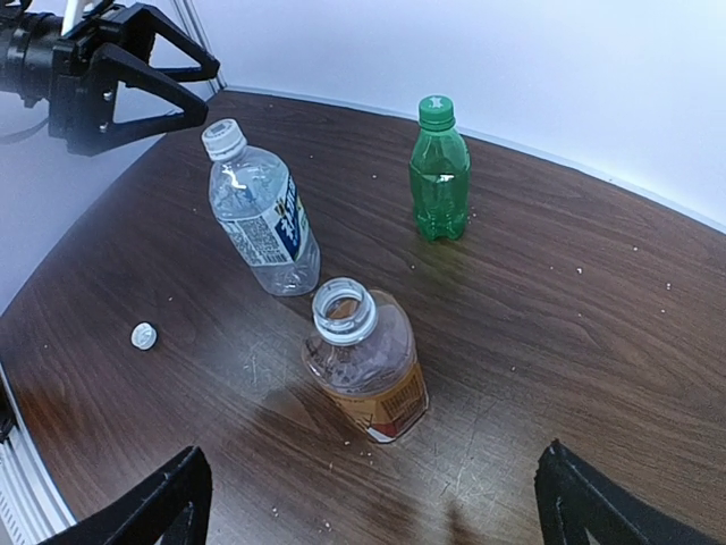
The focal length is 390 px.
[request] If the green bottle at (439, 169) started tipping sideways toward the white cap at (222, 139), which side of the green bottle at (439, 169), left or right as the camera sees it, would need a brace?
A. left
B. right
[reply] A
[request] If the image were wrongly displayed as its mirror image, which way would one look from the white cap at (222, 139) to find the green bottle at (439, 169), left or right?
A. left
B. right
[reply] A
